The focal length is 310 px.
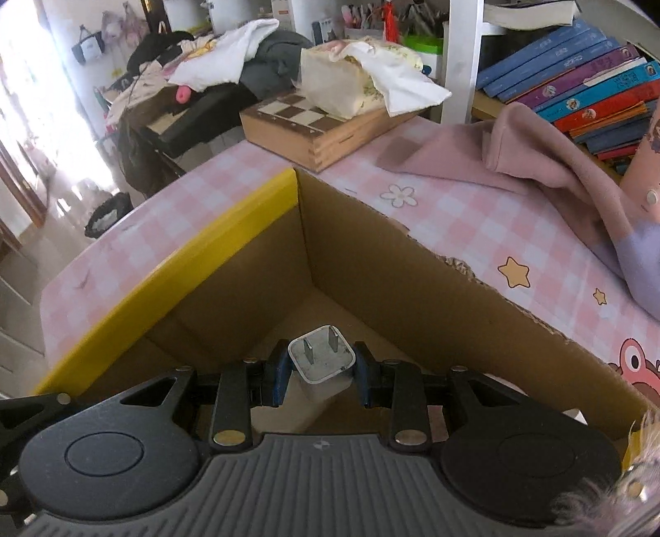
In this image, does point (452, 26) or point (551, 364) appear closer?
point (551, 364)

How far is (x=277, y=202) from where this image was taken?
0.158 metres

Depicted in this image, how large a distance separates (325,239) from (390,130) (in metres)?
0.281

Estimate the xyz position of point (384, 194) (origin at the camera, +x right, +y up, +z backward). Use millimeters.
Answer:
(67, 84, -309)

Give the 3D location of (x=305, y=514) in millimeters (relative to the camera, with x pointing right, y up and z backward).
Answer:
(-2, -38, -38)

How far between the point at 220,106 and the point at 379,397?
1.743ft

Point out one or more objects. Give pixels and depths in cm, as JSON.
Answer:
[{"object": "pink checked tablecloth", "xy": [446, 215], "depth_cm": 28.5}, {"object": "wooden chess box", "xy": [314, 128], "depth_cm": 31.0}, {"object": "white plug charger", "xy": [320, 364], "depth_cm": 11.7}]

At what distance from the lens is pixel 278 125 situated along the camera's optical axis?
0.326 meters

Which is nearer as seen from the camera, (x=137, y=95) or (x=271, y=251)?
(x=271, y=251)

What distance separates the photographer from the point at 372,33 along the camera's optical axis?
48.3 cm

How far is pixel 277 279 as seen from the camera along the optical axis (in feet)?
0.655

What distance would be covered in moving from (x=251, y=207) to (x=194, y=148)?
462mm

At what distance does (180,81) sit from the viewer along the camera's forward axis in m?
0.479

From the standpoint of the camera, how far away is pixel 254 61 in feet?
1.455

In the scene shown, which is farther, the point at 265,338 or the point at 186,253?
the point at 265,338

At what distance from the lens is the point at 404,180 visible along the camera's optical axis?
1.046 feet

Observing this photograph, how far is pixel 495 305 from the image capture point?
11.0 cm
